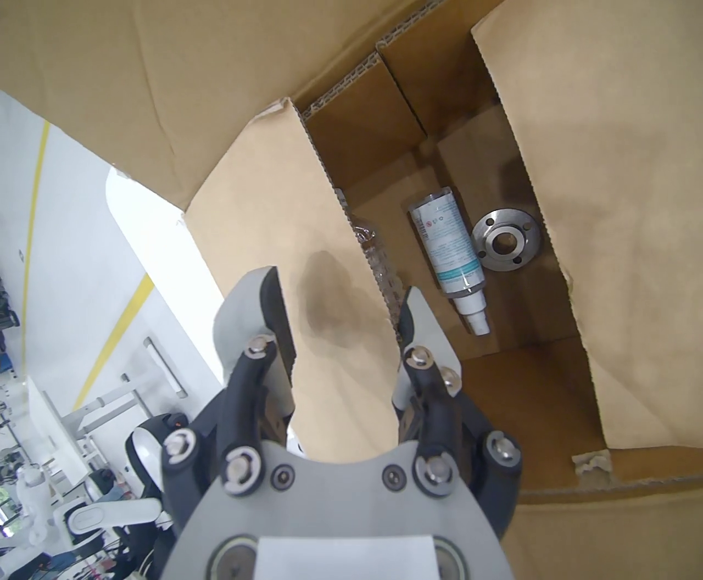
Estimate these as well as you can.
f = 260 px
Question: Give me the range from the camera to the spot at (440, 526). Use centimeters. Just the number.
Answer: 5.2

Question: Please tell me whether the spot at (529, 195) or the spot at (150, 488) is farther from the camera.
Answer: spot at (150, 488)

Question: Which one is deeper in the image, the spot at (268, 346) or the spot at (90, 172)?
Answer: spot at (90, 172)

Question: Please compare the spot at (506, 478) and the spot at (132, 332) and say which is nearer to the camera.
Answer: spot at (506, 478)

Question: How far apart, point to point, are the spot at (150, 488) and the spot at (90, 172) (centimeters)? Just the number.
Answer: 196.8

